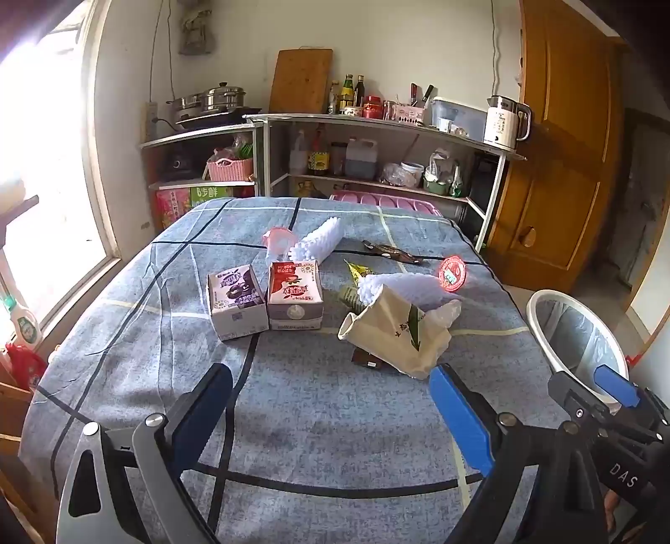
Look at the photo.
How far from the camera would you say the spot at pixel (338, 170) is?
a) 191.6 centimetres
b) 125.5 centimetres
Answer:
b)
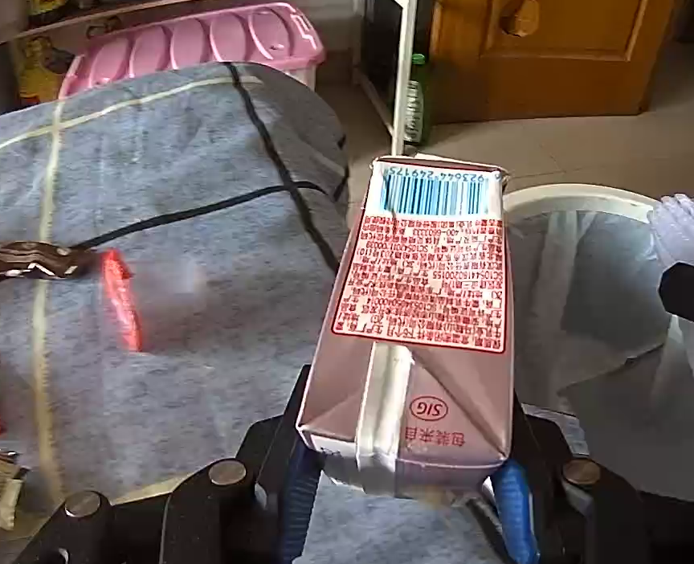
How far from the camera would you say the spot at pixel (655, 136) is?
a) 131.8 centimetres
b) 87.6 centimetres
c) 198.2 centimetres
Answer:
a)
